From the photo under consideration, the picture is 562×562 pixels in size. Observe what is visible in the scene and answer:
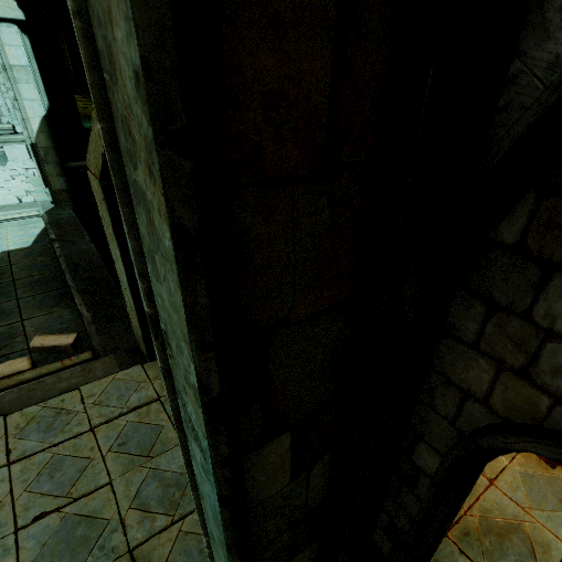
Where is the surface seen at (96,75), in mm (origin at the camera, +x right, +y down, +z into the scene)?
(-475, -530, 1010)

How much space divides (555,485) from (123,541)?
16.8ft

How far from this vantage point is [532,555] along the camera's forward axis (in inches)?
133

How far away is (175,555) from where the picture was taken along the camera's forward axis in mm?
3480

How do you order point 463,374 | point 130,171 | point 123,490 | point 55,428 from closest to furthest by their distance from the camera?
point 130,171 < point 463,374 < point 123,490 < point 55,428

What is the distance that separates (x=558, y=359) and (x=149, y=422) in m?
4.96

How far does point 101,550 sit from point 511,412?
4171mm

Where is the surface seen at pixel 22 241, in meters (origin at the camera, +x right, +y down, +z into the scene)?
(-6.62, -0.96, 9.82)

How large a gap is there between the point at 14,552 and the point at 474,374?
185 inches

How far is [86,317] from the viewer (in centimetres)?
677

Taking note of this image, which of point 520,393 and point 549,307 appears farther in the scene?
point 520,393

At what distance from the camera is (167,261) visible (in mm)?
1037

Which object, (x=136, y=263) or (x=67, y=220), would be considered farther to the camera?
(x=67, y=220)

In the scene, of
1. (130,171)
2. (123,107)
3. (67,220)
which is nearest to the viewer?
(123,107)

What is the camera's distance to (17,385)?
5632 mm

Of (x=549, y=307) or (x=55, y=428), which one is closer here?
(x=549, y=307)

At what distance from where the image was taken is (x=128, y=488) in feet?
13.4

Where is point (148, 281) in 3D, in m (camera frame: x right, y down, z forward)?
(-0.47, 0.01, 1.32)

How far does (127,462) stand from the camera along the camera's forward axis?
14.5 feet

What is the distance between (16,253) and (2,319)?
2.78 metres

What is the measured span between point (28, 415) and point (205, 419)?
5.30 m

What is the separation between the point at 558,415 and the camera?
1.20 meters

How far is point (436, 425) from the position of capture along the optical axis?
5.66 ft
